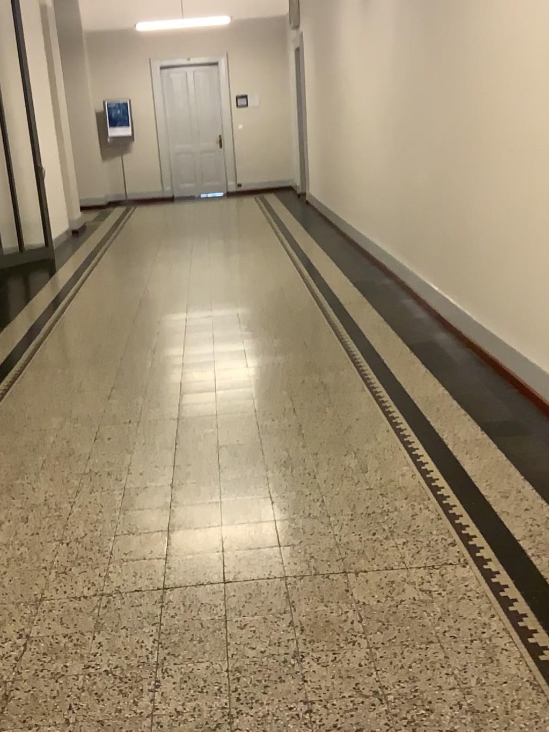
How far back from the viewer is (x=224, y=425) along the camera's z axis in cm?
421

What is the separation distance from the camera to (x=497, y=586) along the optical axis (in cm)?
272

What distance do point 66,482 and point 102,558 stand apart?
0.71m

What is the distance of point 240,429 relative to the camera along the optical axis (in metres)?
4.15

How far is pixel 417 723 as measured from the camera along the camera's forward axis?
2.17 m

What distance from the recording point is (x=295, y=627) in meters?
2.60

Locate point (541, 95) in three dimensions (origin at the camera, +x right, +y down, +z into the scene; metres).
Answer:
(1.19, -1.20, 3.82)

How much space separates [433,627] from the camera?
8.40 ft

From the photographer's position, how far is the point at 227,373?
16.4ft

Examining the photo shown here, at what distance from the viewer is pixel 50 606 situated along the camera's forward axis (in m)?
2.78

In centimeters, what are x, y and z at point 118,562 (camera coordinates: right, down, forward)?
(-55, 69, 302)

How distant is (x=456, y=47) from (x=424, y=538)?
10.2ft

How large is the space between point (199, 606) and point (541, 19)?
2874 mm

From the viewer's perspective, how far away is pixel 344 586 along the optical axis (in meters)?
2.80

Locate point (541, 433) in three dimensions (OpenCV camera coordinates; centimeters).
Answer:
(118, 30, 387)
